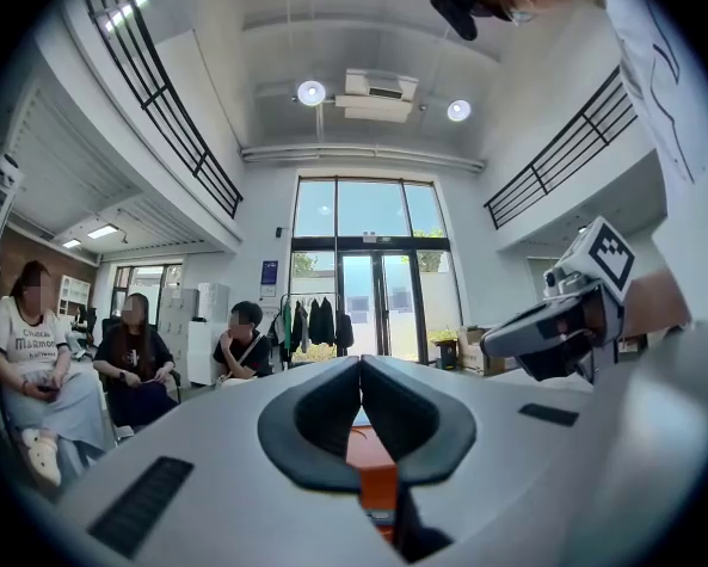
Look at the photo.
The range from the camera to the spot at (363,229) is 370 cm.
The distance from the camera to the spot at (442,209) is 386 cm.
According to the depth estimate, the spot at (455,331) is 337 cm from the camera.
